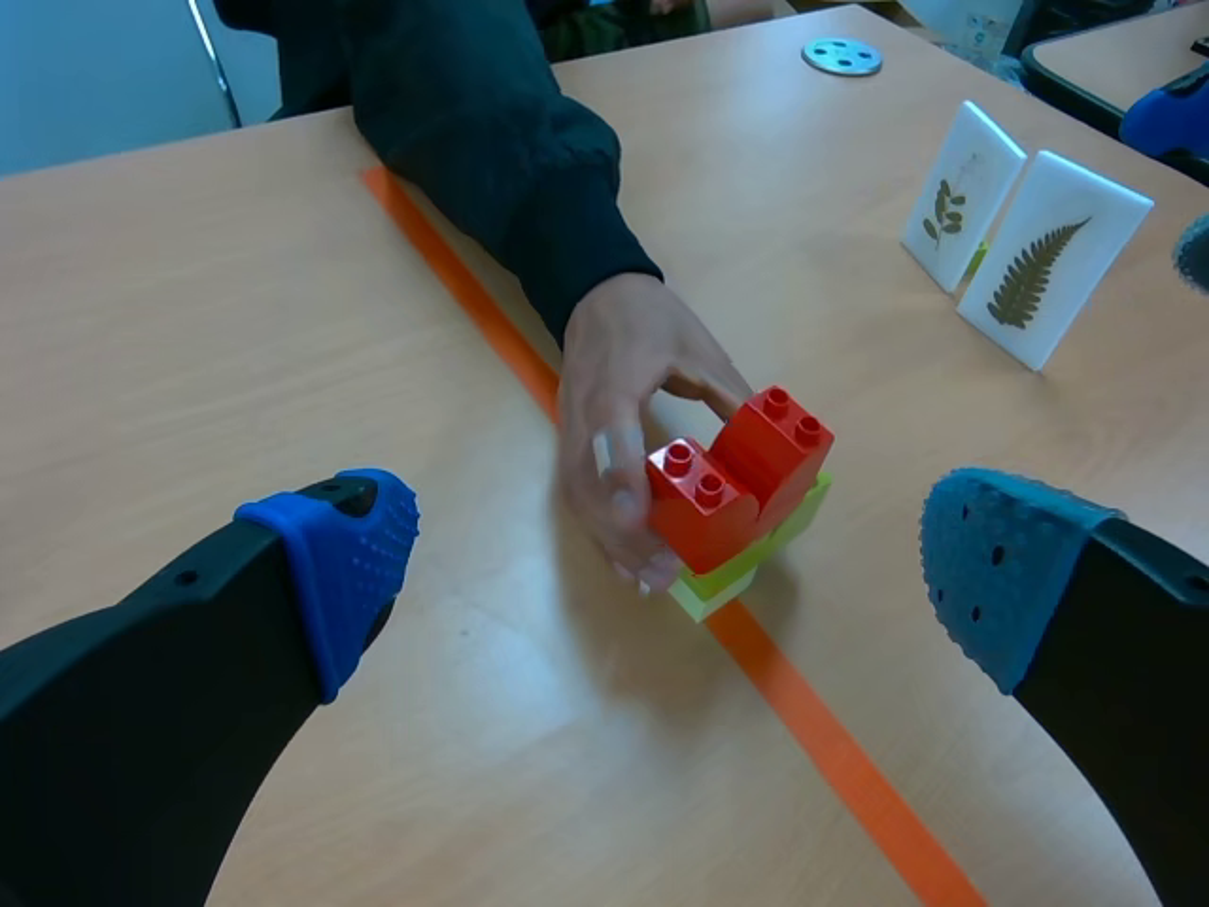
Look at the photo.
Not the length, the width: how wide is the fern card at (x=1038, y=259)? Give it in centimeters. approximately 6.0 centimeters
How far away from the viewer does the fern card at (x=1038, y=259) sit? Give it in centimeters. approximately 41.6 centimeters
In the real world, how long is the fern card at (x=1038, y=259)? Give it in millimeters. approximately 103 millimeters
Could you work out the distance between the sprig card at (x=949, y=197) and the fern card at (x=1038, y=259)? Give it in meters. approximately 0.083 meters
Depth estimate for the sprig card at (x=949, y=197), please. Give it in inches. approximately 18.6 inches
